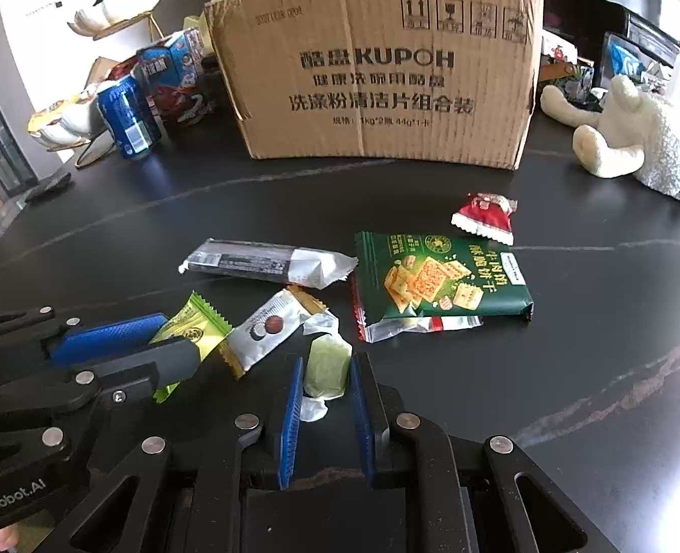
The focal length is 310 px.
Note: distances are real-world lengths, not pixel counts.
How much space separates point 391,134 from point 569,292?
16.7 cm

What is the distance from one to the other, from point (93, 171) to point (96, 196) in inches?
4.71

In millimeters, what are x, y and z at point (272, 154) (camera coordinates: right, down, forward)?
(-58, -107, 253)

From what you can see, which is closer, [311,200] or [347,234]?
[347,234]

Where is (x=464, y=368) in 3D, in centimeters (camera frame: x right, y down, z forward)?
(5.7, 4.2, 13.1)

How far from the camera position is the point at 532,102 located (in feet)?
0.535

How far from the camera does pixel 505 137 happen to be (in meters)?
0.193

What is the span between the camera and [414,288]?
0.445 ft

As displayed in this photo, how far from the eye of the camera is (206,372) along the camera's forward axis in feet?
0.468

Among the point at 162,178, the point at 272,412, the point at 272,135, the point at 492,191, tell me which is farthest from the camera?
the point at 162,178

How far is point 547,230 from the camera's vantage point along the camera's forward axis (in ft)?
0.577

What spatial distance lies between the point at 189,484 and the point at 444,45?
0.243 metres

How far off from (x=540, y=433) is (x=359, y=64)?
0.236 m

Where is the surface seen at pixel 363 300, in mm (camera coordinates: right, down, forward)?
(11, 11, 144)

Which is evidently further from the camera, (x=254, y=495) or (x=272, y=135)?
(x=272, y=135)

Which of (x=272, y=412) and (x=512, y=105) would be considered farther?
(x=512, y=105)

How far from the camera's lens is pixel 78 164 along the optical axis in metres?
0.396

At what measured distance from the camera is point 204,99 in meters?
0.353

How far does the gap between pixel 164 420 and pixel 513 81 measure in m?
0.291

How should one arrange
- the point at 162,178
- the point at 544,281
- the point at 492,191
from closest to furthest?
the point at 544,281, the point at 492,191, the point at 162,178

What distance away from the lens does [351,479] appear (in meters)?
0.107

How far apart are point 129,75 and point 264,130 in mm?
240

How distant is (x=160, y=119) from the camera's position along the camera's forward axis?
0.353 m
